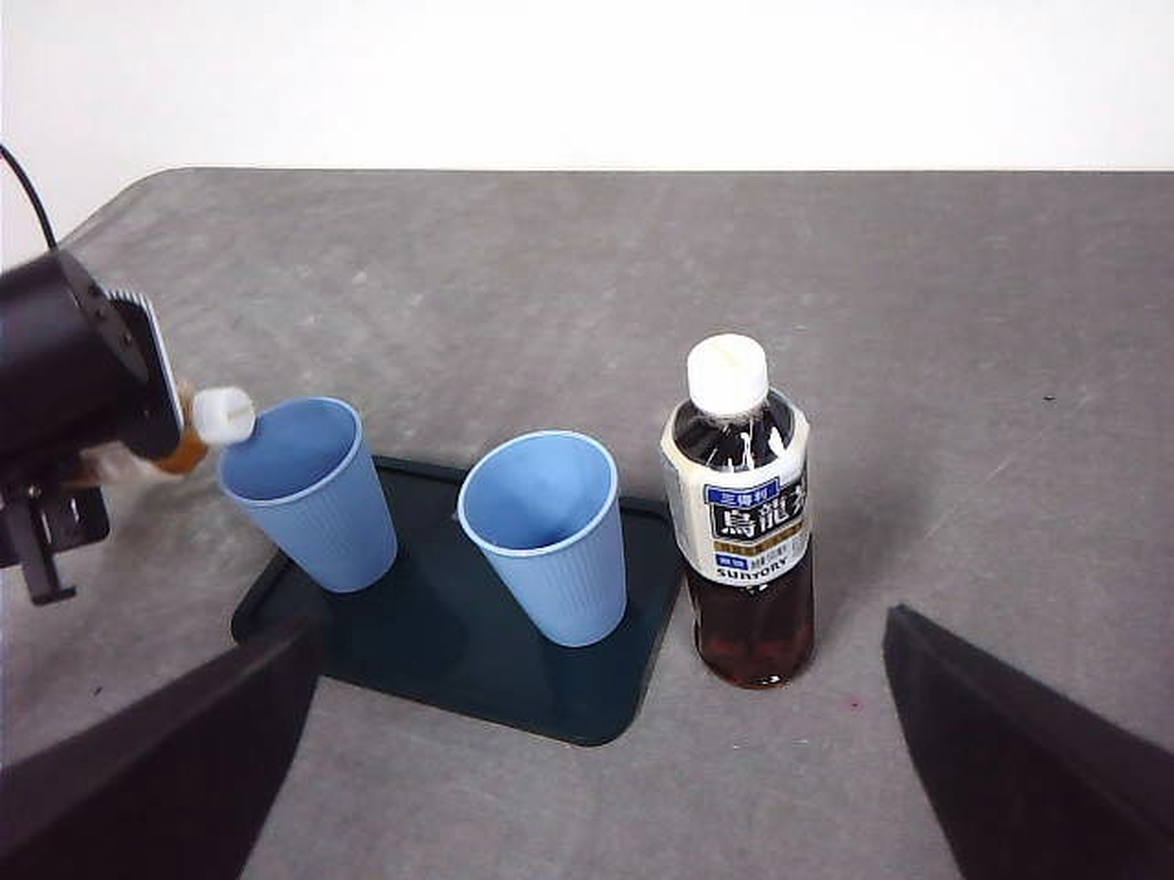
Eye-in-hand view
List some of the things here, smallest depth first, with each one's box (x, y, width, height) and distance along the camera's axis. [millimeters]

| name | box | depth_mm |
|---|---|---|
| dark bottle | [662, 334, 152, 354] | 324 |
| blue plastic cup | [459, 431, 168, 216] | 472 |
| black tray | [231, 456, 451, 290] | 497 |
| blue plastic cup | [218, 398, 180, 194] | 515 |

